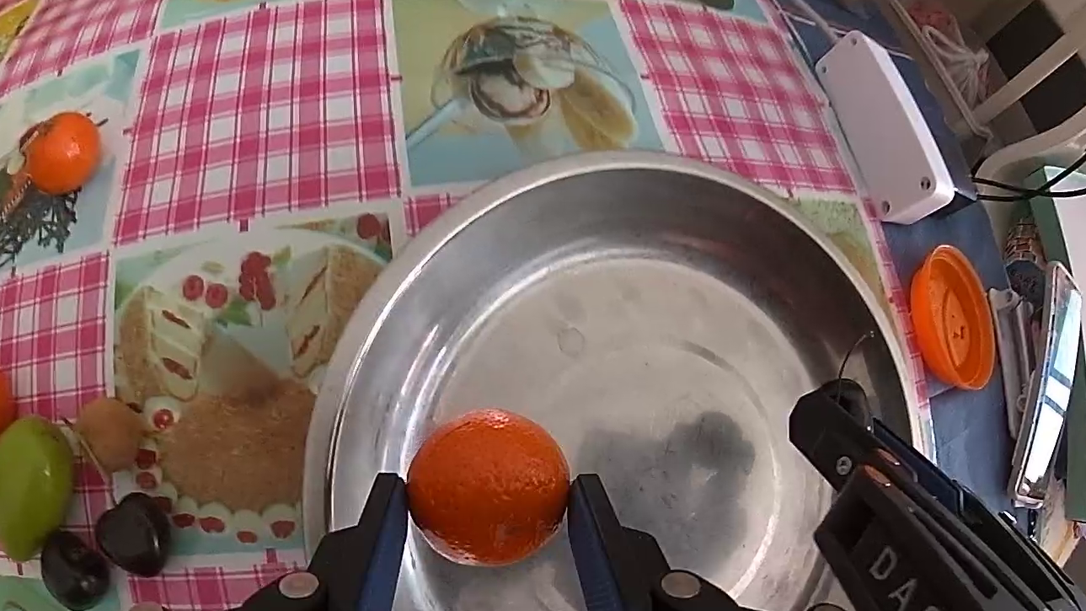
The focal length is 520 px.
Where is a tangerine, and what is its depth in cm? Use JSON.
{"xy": [487, 483], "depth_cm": 11.0}
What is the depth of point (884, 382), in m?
0.167
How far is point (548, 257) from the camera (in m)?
0.179
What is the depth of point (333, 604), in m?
0.074
